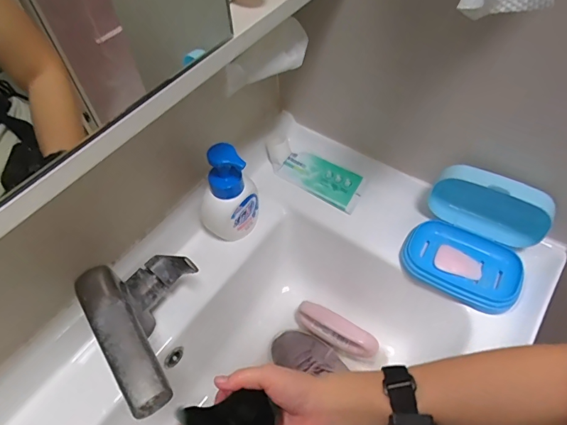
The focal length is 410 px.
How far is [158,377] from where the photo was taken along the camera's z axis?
0.335 m

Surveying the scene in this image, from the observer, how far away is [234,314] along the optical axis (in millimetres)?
654

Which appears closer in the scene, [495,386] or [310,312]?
[495,386]

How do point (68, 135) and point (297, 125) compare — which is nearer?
point (68, 135)

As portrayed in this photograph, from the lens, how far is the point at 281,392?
377 mm

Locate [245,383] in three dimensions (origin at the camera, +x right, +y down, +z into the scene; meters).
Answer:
(-0.036, 0.160, 0.382)

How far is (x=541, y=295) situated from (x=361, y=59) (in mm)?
411

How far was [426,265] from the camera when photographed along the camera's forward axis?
0.554m

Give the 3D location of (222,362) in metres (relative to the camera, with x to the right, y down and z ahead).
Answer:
(-0.097, 0.236, 0.644)

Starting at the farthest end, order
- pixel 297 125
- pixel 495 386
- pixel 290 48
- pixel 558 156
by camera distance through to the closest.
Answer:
pixel 297 125
pixel 558 156
pixel 290 48
pixel 495 386

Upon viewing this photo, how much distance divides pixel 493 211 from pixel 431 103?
186mm

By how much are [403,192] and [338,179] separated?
0.102 m

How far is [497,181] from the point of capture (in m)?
0.503

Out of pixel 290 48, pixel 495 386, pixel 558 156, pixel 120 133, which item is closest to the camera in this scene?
pixel 495 386

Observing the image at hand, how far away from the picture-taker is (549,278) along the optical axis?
54.2cm

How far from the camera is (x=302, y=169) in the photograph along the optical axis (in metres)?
0.665

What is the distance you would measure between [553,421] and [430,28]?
42.4 cm

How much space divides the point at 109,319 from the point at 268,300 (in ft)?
1.051

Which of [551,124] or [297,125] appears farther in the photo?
[297,125]

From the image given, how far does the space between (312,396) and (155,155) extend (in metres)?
0.363

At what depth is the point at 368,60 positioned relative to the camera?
604 mm

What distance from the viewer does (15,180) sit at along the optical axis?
0.506m

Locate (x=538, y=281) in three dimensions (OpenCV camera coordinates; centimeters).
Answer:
(34.0, 9.1, 54.3)
